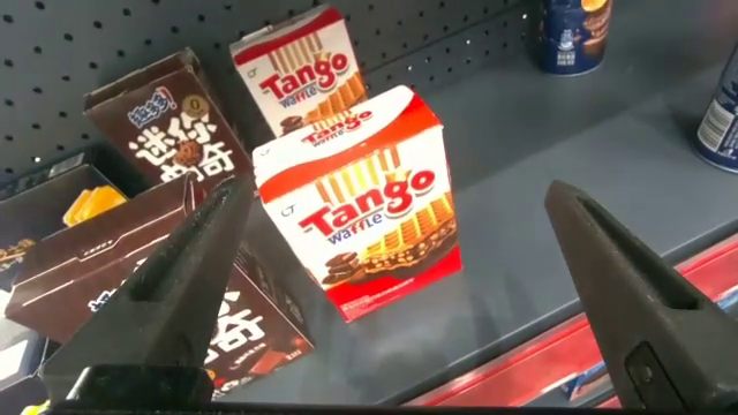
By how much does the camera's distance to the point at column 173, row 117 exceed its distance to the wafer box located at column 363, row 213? 98 millimetres
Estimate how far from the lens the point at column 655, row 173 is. 302 millimetres
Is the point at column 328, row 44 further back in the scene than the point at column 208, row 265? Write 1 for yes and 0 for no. 1
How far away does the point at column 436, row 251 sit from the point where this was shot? 261 millimetres
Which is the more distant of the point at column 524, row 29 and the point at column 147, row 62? the point at column 524, row 29
